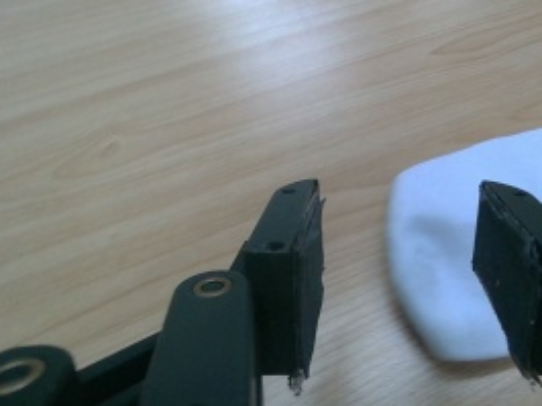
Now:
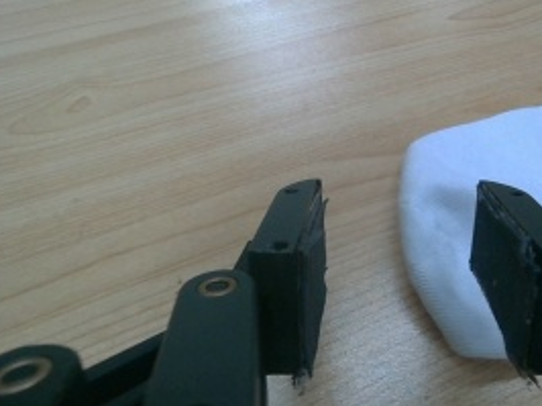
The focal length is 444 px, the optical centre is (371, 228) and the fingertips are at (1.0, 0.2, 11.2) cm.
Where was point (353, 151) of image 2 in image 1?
[347, 183]
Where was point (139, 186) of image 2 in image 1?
[166, 221]
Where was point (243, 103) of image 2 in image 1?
[252, 142]
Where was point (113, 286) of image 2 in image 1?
[150, 308]
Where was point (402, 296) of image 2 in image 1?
[390, 310]
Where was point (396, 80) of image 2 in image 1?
[385, 115]
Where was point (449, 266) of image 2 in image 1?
[429, 283]
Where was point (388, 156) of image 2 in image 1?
[377, 186]
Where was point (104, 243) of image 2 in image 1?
[141, 272]
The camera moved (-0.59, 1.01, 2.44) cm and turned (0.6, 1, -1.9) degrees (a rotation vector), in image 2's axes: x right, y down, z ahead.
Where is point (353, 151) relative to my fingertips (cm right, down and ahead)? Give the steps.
In image 1: (347, 183)
Lens distortion: small
With the camera's turn undone = (347, 183) rotated by (-0.6, -1, 1.9) degrees = (341, 187)
Disparity in y = 187 - 151 = 36 px
Pixels from centre = 187 - 228 = -41 px
Depth = (focal length * move down - pixels from centre * move ahead) / disparity = (444 * 1.01 - (-41) * 2.44) / 36 = (448.44 - (-100.04)) / 36 = 548.48 / 36 = 15.2 cm
Right of the camera = (x - centre x) * depth / focal length = (353 - 371) * 15.2 / 444 = -0.6 cm
Down from the camera = (y - centre y) * depth / focal length = (151 - 228) * 15.2 / 444 = -2.6 cm
Offset = (right, down, depth) - fingertips = (-0.6, -2.6, 15.2) - (1.0, 0.2, 11.2) = (-1.6, -2.8, 4.0) cm
Would the fingertips close on that exact spot? no
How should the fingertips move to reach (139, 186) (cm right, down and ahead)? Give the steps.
In image 1: (166, 221)
Lens distortion: small
With the camera's turn undone = (166, 221) rotated by (-0.6, -1, 1.9) degrees = (157, 219)
Disparity in y = 219 - 186 = 33 px
Pixels from centre = 219 - 228 = -9 px
Depth = (focal length * move down - pixels from centre * move ahead) / disparity = (444 * 1.01 - (-9) * 2.44) / 33 = (448.44 - (-21.96)) / 33 = 470.4 / 33 = 14.3 cm
Right of the camera = (x - centre x) * depth / focal length = (139 - 371) * 14.3 / 444 = -7.5 cm
Down from the camera = (y - centre y) * depth / focal length = (186 - 228) * 14.3 / 444 = -1.4 cm
Offset = (right, down, depth) - fingertips = (-7.5, -1.4, 14.3) - (1.0, 0.2, 11.2) = (-8.5, -1.6, 3.1) cm
Would the fingertips close on that exact spot? no
